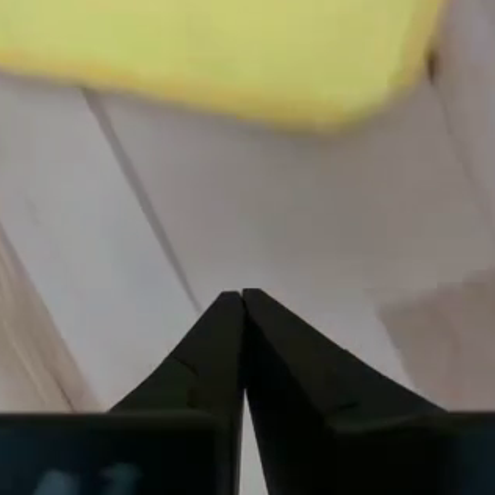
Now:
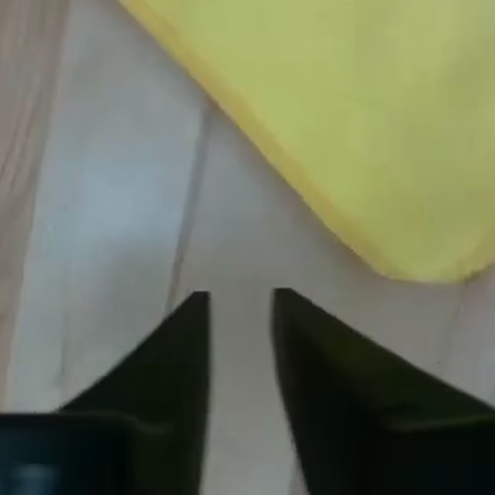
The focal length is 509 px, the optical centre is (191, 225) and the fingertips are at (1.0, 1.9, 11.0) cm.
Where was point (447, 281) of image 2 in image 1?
[406, 84]
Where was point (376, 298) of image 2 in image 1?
[355, 164]
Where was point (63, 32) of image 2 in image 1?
out of view
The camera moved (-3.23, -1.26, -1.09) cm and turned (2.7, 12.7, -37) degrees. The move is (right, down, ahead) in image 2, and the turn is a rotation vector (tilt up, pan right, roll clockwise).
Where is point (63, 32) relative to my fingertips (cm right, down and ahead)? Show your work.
Match in image 1: out of view, so can't triangulate
Depth ≈ 14.0 cm
Right of the camera = (x − centre x) × depth ÷ focal length = (63 − 191) × 14.0 ÷ 509 = -3.5 cm
Down from the camera = (y − centre y) × depth ÷ focal length = (32 − 225) × 14.0 ÷ 509 = -5.3 cm
Offset = (right, down, depth) − fingertips = (-3.5, -5.3, 14.0) − (1.0, 1.9, 11.0) = (-4.5, -7.2, 3.0) cm
Between the fingers? no
